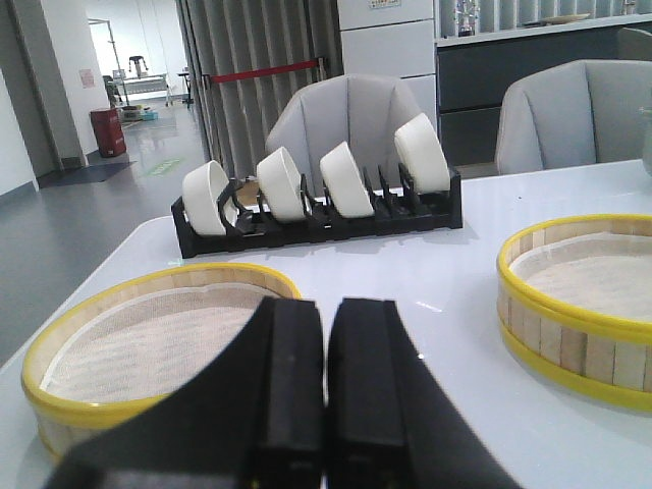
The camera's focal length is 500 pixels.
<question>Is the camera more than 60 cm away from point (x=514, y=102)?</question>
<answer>Yes</answer>
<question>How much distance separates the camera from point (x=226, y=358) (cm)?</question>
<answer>It's 8.7 cm away.</answer>
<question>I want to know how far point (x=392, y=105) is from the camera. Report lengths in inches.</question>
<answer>It's about 59.1 in away.</answer>
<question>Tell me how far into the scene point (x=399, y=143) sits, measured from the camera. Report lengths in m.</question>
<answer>That's 0.712 m.</answer>
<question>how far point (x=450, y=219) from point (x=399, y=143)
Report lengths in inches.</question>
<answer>My estimate is 5.1 in.</answer>
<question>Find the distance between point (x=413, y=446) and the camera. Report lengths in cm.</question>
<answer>Its depth is about 7.1 cm.</answer>
